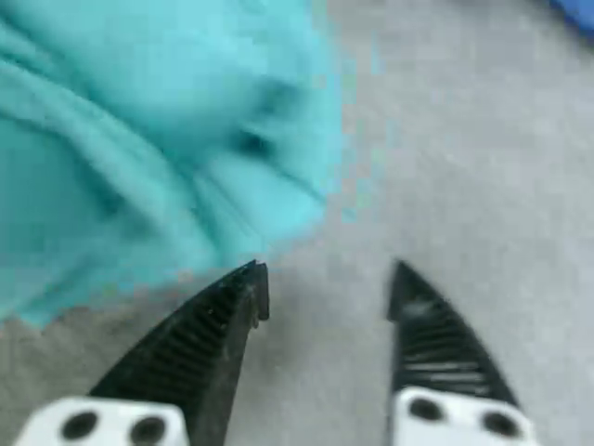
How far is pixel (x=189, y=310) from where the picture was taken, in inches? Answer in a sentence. Seen from the camera, pixel (x=189, y=310) lies at a depth of 4.1 inches.
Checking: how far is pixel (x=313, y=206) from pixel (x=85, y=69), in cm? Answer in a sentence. Between pixel (x=313, y=206) and pixel (x=85, y=69), the distance is 7.8 centimetres.
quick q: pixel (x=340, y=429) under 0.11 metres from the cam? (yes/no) no
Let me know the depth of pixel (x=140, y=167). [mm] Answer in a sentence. Pixel (x=140, y=167) lies at roughly 128 millimetres from the camera.
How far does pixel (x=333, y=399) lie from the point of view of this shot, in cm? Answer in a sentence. Pixel (x=333, y=399) is at a depth of 16.6 centimetres.
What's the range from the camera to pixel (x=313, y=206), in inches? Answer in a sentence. In this image, the depth of pixel (x=313, y=206) is roughly 5.5 inches.
